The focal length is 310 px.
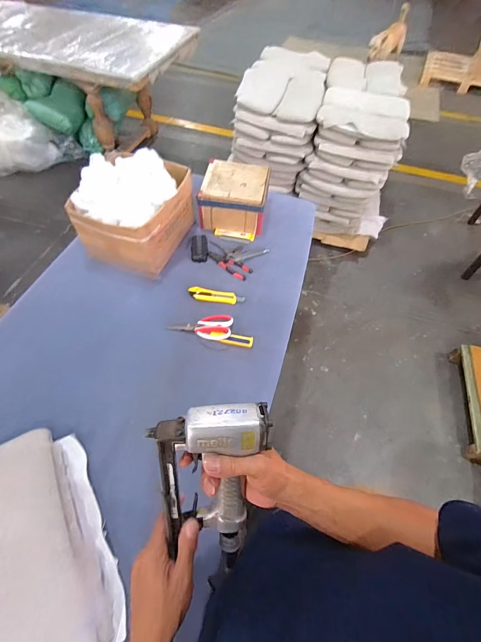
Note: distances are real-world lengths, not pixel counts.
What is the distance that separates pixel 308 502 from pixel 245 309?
577 mm

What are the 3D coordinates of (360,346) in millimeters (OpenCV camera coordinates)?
(653, 135, 1694)

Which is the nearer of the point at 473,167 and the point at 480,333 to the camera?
the point at 473,167

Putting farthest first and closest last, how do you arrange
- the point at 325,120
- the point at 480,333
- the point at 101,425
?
the point at 480,333
the point at 325,120
the point at 101,425

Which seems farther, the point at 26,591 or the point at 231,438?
the point at 26,591

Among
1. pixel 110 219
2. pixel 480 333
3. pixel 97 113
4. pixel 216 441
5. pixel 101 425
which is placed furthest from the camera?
pixel 97 113

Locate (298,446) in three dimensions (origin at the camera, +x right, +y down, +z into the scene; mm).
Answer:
(272, 586, 1466)

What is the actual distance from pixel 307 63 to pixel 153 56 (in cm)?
101.4

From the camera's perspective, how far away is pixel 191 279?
920mm

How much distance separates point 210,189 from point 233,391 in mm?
631

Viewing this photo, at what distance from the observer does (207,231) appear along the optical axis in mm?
1042

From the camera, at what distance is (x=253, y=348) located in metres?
0.83

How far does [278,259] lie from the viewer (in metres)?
0.99

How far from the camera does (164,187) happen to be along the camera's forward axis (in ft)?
2.75

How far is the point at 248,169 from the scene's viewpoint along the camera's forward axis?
3.422ft

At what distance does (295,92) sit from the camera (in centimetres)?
169.6

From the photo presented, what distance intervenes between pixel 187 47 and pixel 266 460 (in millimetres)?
2861

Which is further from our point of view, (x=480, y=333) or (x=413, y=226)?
(x=413, y=226)

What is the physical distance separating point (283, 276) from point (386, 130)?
43.19 inches

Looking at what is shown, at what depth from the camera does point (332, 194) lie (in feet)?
6.03

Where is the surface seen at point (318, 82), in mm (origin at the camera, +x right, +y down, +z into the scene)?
(455, -1411, 1786)

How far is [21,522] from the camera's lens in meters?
0.56

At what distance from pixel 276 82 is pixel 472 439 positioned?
2064 millimetres
